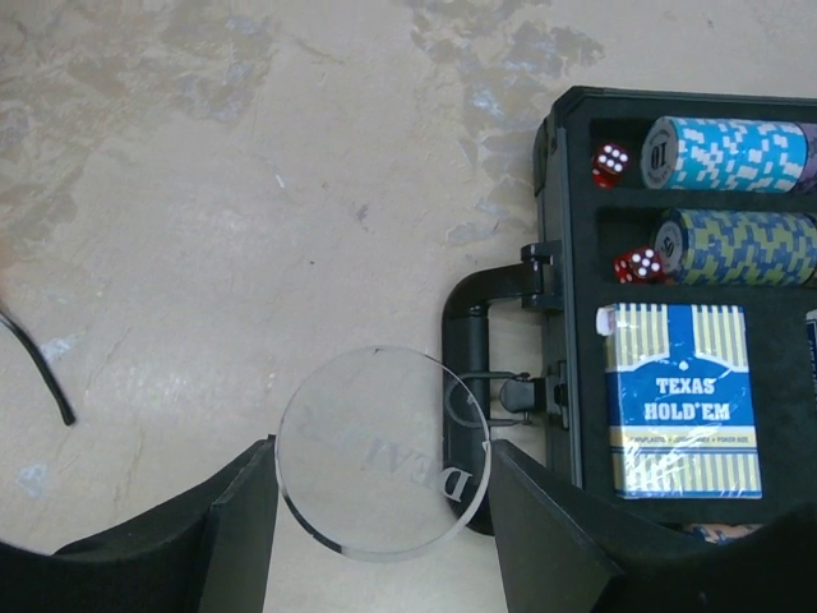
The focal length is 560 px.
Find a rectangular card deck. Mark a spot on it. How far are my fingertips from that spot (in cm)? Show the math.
Where the fingertips would meet: pixel (385, 450), depth ~ 14.6 cm
Rectangular card deck: pixel (683, 424), depth ~ 25.7 cm
Forward = object depth - fingertip depth = 25.7 - 14.6 = 11.1 cm
Right of the fingertips ~ 13.7 cm
Down from the fingertips ~ 1.6 cm
Distance = sqrt(forward**2 + right**2 + down**2) = sqrt(11.1**2 + 13.7**2 + 1.6**2) = 17.7 cm
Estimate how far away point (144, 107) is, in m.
0.341
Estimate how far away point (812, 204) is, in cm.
29.1
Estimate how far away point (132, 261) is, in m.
0.323
